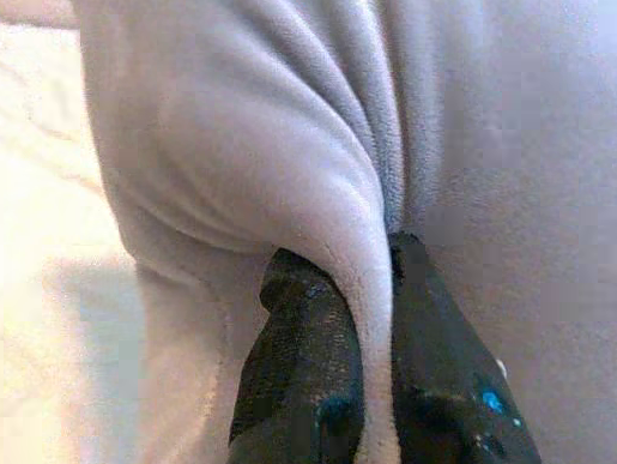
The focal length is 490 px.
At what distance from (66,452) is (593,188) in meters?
0.310

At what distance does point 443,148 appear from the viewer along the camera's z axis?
0.094 metres

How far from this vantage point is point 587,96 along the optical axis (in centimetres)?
9.3

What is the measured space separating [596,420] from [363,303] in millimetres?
47

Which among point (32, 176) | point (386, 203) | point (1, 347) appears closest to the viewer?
point (386, 203)

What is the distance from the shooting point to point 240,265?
10.5cm

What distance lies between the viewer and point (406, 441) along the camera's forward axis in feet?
0.203

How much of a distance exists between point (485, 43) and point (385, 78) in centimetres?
2.3

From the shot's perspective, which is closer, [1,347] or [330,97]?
[330,97]

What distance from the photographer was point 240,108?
0.083 meters

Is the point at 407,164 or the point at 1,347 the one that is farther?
the point at 1,347

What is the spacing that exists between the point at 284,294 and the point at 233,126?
0.099 ft

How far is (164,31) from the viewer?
92 millimetres

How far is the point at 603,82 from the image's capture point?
3.67 inches

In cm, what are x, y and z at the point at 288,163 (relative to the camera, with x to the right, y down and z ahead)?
(-0.3, -1.1, 7.9)

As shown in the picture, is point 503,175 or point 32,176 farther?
point 32,176

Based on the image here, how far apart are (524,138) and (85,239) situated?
0.430 metres

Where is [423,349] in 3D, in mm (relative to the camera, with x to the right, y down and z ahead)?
(15, 15, 64)

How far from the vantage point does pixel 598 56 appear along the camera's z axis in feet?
0.309

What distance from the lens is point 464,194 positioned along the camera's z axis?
9.5 centimetres

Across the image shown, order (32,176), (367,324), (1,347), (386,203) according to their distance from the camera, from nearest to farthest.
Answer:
(367,324) < (386,203) < (1,347) < (32,176)

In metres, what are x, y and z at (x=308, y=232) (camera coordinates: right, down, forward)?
(0.000, 0.000, 0.075)
